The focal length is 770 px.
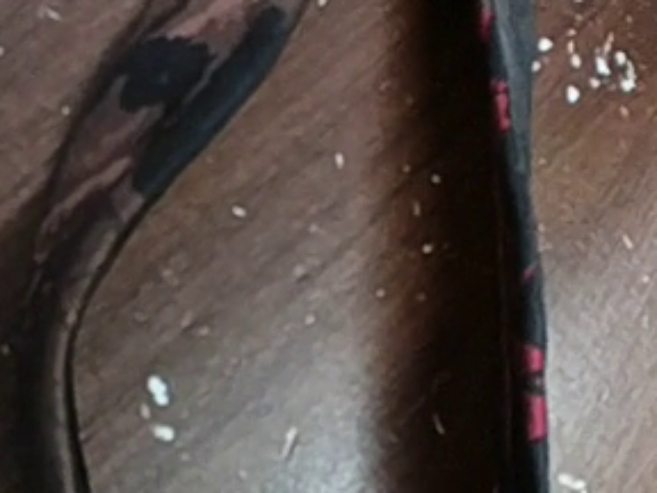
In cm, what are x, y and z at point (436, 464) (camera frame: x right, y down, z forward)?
(2.0, 3.9, 13.5)

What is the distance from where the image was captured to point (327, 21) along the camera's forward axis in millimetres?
154

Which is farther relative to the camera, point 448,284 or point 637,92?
point 637,92

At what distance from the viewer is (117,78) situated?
0.415 feet

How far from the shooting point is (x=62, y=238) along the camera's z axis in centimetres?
11.0

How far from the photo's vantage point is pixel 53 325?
0.336ft

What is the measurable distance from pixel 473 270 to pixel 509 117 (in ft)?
0.099

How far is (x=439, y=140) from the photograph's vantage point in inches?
6.08

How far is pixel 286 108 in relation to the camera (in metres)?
0.145

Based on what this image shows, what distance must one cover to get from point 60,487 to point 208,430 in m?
0.029

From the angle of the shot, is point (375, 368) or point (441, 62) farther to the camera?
point (441, 62)

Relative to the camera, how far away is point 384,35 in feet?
0.518

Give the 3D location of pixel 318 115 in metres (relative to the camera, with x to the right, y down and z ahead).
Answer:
(-0.002, -0.025, 0.147)

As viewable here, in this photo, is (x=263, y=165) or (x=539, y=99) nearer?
(x=263, y=165)

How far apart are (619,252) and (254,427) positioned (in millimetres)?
91

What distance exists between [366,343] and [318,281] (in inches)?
0.55

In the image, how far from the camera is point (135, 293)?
125 millimetres

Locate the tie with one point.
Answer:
(169, 87)
